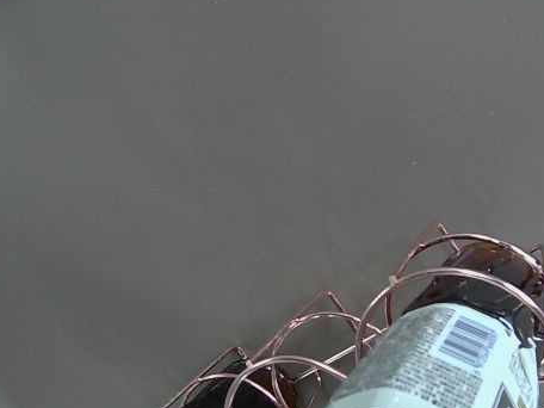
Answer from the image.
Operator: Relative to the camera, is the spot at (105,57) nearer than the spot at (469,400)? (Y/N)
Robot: N
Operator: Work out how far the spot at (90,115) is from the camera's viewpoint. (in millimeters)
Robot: 384
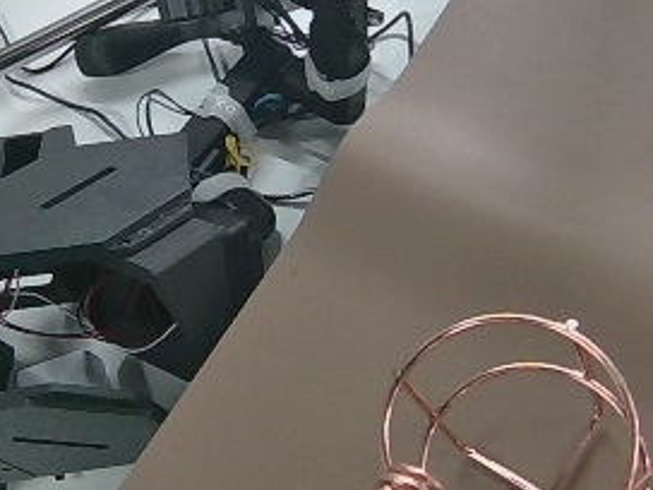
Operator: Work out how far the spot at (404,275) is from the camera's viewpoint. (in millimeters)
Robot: 555
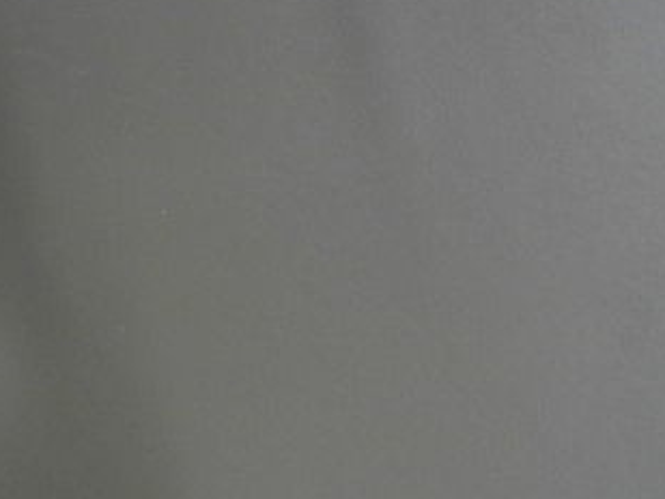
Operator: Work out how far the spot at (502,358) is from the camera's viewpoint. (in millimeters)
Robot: 319
